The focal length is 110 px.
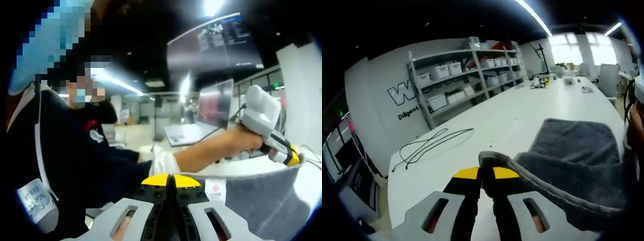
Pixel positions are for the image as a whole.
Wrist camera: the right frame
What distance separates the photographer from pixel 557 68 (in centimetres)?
228.0

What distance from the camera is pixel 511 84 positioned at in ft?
14.335

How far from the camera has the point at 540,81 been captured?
124.2 centimetres

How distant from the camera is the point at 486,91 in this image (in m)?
2.777

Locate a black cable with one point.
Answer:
(430, 145)

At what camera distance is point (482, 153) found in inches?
4.66

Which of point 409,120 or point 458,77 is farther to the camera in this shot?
point 458,77

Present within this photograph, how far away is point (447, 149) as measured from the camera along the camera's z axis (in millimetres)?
463

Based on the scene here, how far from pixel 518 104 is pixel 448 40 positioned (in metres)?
3.322

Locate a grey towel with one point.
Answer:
(573,161)

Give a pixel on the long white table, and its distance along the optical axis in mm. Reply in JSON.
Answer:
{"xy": [487, 130], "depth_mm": 521}

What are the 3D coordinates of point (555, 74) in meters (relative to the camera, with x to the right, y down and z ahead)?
(1.181, -0.766, 1.384)

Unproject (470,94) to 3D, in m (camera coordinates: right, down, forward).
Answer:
(-0.386, -0.697, 2.841)

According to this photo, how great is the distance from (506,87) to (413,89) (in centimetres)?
338.8

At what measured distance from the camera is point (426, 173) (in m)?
0.331

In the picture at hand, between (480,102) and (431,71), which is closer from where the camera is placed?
(431,71)

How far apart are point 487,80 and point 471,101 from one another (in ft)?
3.107

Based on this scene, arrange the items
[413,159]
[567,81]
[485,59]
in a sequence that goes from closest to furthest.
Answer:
1. [413,159]
2. [567,81]
3. [485,59]

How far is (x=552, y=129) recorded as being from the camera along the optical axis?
342 mm

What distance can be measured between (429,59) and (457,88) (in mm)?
1346
